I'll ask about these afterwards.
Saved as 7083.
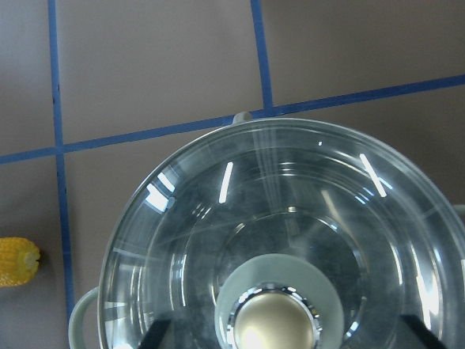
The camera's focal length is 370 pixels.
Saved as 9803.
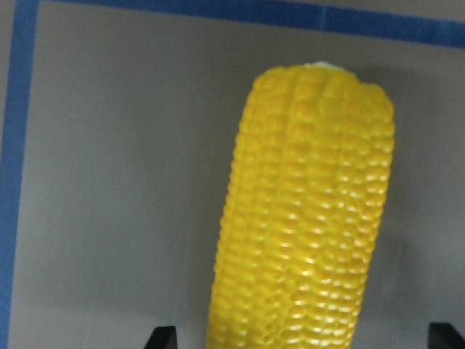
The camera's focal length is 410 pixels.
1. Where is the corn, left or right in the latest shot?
right
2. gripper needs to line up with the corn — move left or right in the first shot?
left
